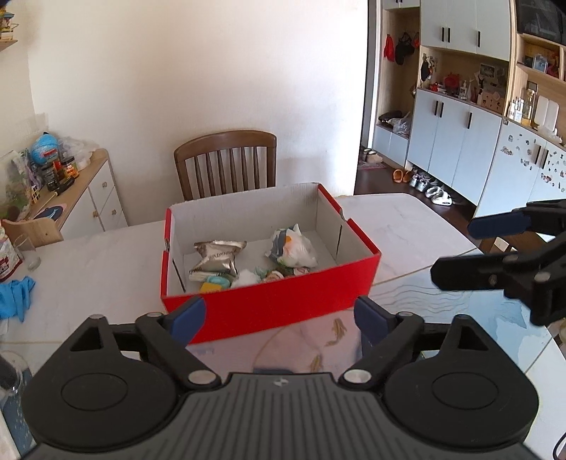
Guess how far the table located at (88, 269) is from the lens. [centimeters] The depth of the table located at (88, 269) is 45.3 cm.
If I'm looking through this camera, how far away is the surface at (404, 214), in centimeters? The z-distance from the camera to the surface at (404, 214) is 60.8 cm.
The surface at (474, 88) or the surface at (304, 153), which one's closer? The surface at (304, 153) and the surface at (474, 88) differ in depth, and the closer of them is the surface at (304, 153).
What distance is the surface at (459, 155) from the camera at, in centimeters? The z-distance from the camera to the surface at (459, 155) is 185.4 cm.
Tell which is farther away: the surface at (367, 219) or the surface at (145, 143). In this photo, of the surface at (367, 219) and the surface at (145, 143), the more distant one is the surface at (145, 143).
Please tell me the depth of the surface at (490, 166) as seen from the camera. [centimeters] From the lens, the surface at (490, 166) is about 156.2 cm away.
